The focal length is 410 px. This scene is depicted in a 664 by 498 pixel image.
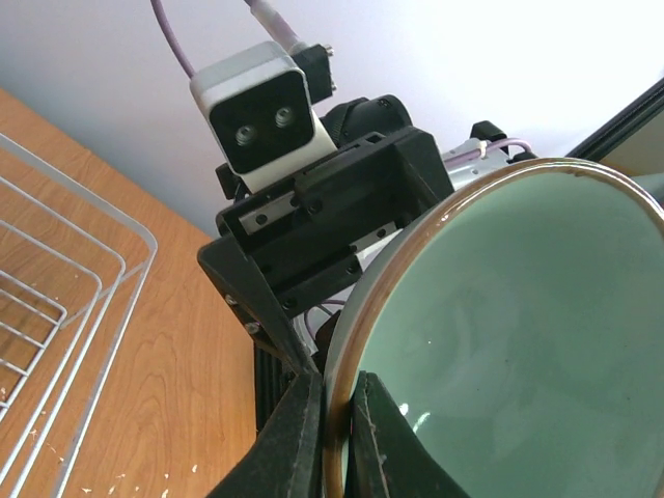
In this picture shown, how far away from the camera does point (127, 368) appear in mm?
399

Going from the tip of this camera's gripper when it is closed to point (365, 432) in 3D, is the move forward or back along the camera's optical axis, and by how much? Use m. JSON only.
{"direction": "back", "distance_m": 0.029}

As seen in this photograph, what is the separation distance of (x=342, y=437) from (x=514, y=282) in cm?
8.4

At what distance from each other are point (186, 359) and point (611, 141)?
33.42 inches

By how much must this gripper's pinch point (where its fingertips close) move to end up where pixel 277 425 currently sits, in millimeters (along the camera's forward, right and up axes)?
(-28, -10, 6)

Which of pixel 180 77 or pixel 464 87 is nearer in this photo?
pixel 180 77

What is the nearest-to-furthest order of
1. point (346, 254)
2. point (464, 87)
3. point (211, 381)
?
point (346, 254), point (211, 381), point (464, 87)

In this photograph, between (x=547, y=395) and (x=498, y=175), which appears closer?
(x=498, y=175)

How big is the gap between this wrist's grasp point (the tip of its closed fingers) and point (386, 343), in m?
0.027

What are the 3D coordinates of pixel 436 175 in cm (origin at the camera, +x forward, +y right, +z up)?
(18.0, 4.8, 3.3)

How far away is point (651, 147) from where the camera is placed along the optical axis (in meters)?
0.796

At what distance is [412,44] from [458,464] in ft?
2.244

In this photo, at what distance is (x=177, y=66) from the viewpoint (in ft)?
2.091

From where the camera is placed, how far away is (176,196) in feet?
2.401

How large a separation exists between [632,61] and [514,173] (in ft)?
2.880

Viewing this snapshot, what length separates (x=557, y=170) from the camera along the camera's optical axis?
9.9 centimetres

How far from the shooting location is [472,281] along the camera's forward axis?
0.128 m

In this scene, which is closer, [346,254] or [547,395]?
[547,395]

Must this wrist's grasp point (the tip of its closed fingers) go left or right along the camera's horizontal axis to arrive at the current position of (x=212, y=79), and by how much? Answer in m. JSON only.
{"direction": "left", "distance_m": 0.046}

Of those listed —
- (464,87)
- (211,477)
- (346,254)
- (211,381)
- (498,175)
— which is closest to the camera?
(498,175)

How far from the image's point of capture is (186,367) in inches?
18.16

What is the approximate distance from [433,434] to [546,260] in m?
0.066

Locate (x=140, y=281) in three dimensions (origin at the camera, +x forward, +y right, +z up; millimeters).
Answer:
(327, -152, -25)

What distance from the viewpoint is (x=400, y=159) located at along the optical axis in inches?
7.48

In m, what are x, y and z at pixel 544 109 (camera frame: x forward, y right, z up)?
(0.757, 0.405, 0.265)

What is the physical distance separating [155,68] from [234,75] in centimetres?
57.5

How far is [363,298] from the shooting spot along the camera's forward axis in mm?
82
